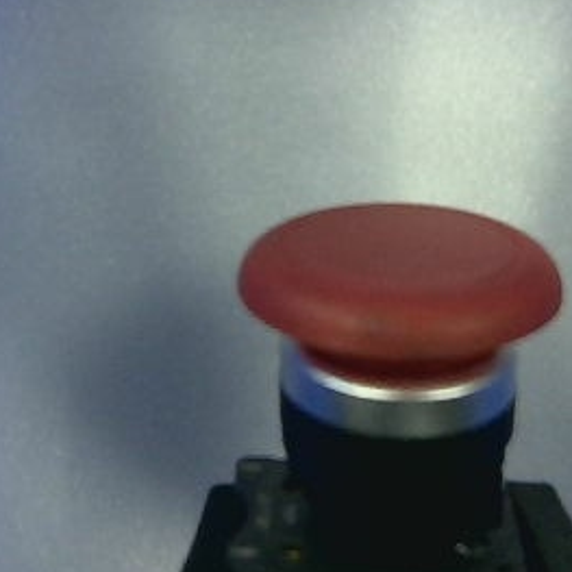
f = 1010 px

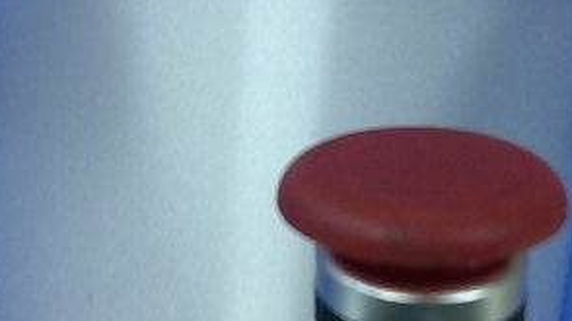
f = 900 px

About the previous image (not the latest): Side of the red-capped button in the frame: right.
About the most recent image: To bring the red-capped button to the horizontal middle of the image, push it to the left.
